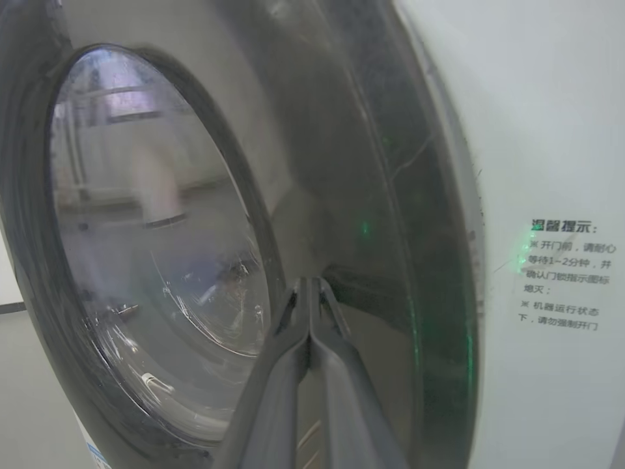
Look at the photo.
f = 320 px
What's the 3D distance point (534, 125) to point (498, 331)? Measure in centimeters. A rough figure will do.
8 cm
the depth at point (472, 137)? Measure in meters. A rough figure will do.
0.12 m
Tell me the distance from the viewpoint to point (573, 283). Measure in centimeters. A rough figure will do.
11 cm
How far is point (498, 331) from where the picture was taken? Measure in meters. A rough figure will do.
0.13 m
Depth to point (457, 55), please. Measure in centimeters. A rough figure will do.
11 cm
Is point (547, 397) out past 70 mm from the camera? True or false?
true
